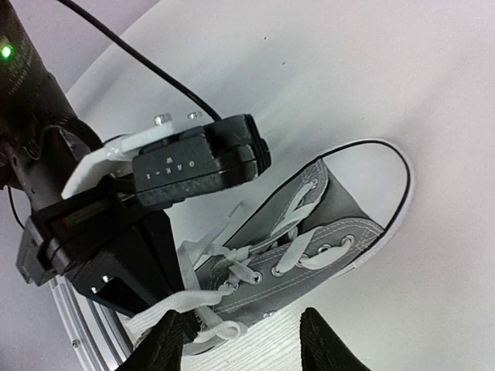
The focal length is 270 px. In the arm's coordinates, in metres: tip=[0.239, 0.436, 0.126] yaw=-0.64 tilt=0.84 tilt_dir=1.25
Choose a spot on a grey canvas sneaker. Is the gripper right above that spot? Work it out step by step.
Grey canvas sneaker: at (336, 212)
Where the gripper would land: (284, 299)
Offset right in the image ≈ 0.037 m
Offset up in the image ≈ 0.055 m
Image right, in the arm's axes = (cos(yaw), sin(yaw)) = (cos(-0.64), sin(-0.64)) = (0.802, -0.597)
Image up, in the arm's axes = (-sin(yaw), cos(yaw)) = (0.597, 0.802)
Move = offset right · image right + offset up · image up = 0.037 · (0.802, -0.597) + 0.055 · (0.597, 0.802) = (0.063, 0.022) m
Target = tip + move = (0.239, 0.436) + (0.063, 0.022) = (0.302, 0.458) m
Length of the move = √(0.063² + 0.022²) = 0.067 m
Lined up (within 0.02 m)? 0.067 ≥ 0.02, so no
